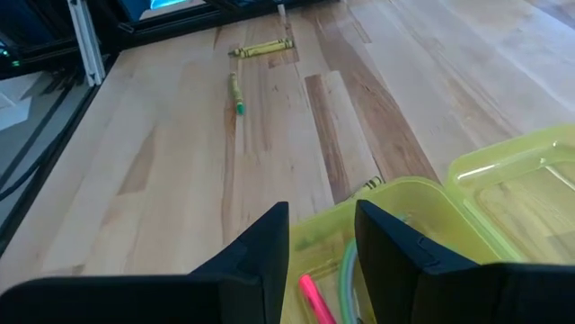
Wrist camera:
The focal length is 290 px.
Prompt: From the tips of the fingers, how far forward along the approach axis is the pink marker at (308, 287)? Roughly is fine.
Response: Approx. 6 cm.

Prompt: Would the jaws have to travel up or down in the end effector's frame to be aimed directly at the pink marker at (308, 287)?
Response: Down.

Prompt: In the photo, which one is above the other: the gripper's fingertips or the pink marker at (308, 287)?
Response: The gripper's fingertips.

